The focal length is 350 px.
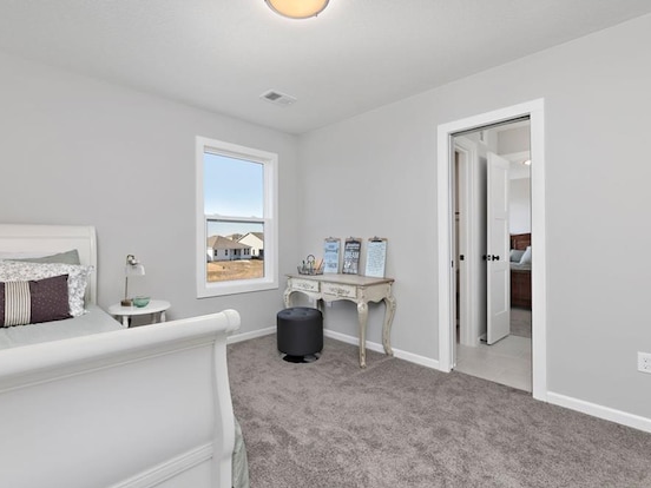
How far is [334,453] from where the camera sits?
5.95 feet

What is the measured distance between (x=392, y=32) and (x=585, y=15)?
111 cm

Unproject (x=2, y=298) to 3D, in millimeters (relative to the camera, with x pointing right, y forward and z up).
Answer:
(-1756, 1786, -298)

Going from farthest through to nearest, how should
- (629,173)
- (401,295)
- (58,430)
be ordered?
(401,295) → (629,173) → (58,430)

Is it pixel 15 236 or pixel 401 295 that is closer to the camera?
pixel 15 236

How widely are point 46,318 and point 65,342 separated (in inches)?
57.6

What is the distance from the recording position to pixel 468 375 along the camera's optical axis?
293 cm

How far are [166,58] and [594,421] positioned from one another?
3.70 metres

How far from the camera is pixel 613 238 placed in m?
2.24

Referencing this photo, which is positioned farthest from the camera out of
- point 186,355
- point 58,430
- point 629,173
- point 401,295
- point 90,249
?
point 401,295

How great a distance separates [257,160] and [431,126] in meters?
1.94

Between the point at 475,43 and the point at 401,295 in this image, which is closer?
the point at 475,43

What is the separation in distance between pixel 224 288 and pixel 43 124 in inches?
80.8

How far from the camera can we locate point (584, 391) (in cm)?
234

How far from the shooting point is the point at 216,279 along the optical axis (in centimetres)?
368

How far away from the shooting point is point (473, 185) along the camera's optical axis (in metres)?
3.72

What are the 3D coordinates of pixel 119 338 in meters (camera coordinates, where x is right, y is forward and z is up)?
(-0.56, 0.91, -0.26)

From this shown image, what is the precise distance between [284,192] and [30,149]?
242 centimetres

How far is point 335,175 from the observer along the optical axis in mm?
3872

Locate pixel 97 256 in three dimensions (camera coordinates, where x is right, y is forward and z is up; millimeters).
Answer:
(-1860, 2711, -100)

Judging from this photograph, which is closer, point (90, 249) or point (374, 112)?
point (90, 249)

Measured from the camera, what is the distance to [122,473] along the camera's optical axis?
1000 millimetres

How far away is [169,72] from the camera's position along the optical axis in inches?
103
